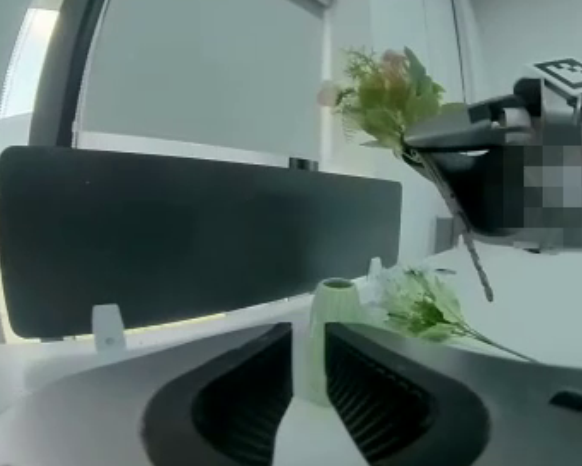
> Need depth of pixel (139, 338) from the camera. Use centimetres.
32.7 cm
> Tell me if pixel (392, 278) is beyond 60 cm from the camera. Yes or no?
No
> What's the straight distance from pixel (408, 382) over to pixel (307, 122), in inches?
31.9 in
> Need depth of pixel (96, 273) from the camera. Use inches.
11.1 in
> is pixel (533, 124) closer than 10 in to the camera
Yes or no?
Yes
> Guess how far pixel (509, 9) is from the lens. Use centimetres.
107.7 cm
